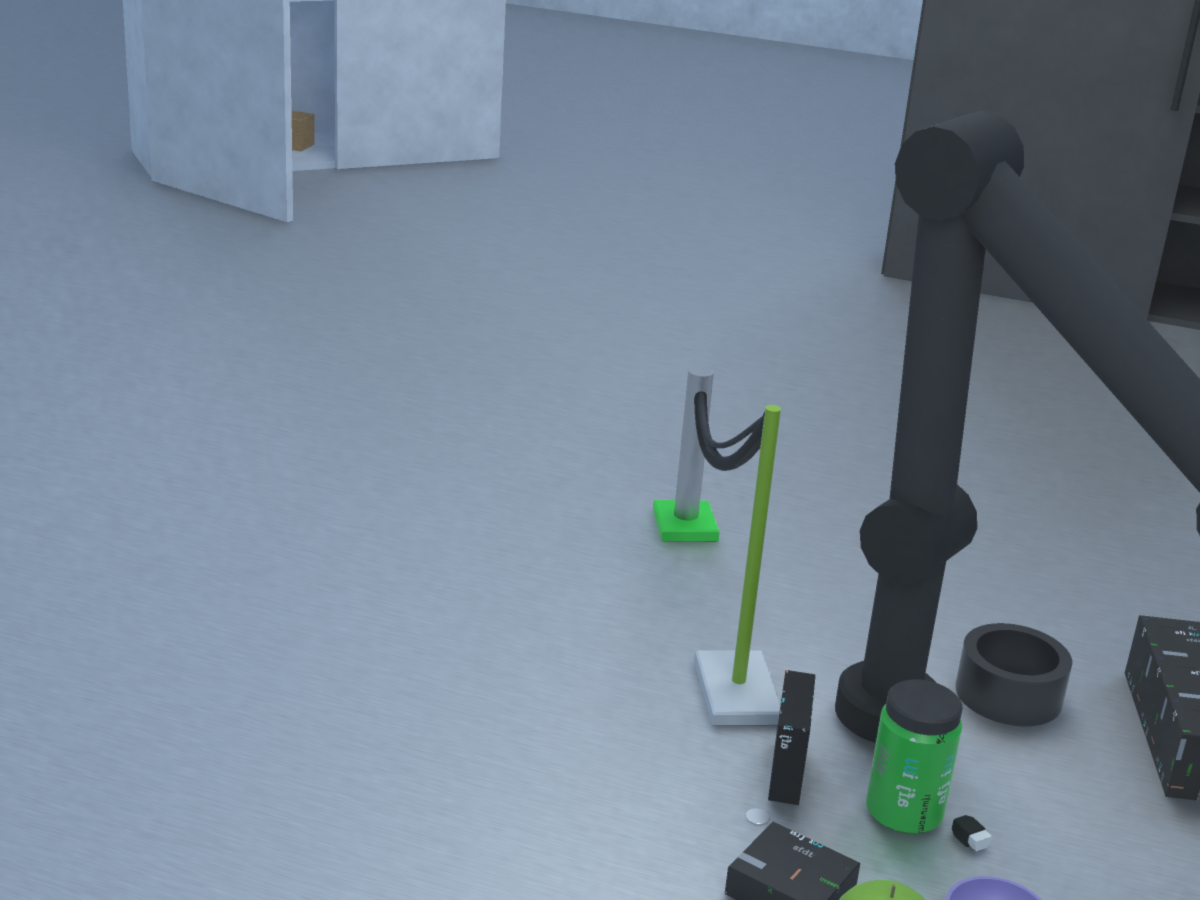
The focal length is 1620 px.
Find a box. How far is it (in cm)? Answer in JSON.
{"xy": [792, 737], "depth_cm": 133.0}
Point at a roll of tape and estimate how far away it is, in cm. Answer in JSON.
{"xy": [1009, 689], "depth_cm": 146.9}
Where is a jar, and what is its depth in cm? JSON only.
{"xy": [914, 756], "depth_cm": 129.5}
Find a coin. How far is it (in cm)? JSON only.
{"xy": [757, 817], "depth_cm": 133.8}
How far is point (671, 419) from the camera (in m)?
2.028
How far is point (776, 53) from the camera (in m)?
3.967
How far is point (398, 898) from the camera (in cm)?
122.6
